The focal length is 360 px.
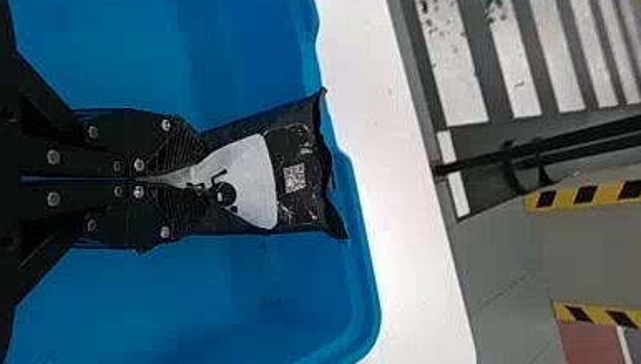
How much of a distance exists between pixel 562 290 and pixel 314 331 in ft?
7.793

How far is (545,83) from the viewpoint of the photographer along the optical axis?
103.52 inches

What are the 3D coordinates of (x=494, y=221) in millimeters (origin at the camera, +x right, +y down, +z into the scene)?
(919, 211, 1901)

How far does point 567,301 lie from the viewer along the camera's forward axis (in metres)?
2.065

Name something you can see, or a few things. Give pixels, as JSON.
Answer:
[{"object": "black package", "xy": [296, 145]}]

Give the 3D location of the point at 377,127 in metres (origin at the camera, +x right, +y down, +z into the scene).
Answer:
(0.057, -0.054, 0.356)

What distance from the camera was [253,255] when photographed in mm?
254

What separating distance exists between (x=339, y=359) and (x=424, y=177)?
0.775ft

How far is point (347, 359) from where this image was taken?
7.89 inches

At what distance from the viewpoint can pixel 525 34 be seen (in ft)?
8.446

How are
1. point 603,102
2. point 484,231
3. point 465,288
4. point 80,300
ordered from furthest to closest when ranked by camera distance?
point 603,102
point 484,231
point 465,288
point 80,300

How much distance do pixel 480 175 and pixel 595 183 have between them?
612 millimetres

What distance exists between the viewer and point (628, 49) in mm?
4257

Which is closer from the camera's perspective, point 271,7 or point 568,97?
point 271,7

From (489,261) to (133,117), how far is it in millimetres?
1950

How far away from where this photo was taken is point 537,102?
2483mm

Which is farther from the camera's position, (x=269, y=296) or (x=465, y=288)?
(x=465, y=288)

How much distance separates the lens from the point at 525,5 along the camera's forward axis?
2666mm
